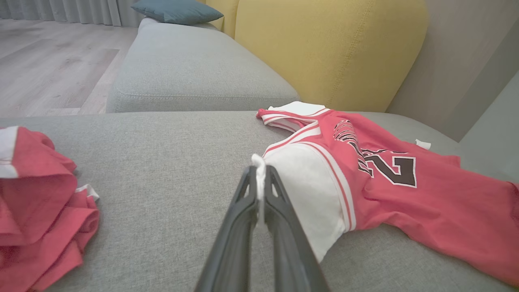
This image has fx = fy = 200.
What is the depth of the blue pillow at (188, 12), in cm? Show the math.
Actual size ≈ 55.8 cm
Edge pixels: (139, 12), (219, 12)
Size in the image = 219 - 139 = 80 px
Depth = focal length * actual size / size in the image = 200 * 55.8 / 80 = 139.5 cm
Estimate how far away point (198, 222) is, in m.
0.18
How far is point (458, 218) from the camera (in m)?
0.23
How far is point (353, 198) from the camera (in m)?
0.16
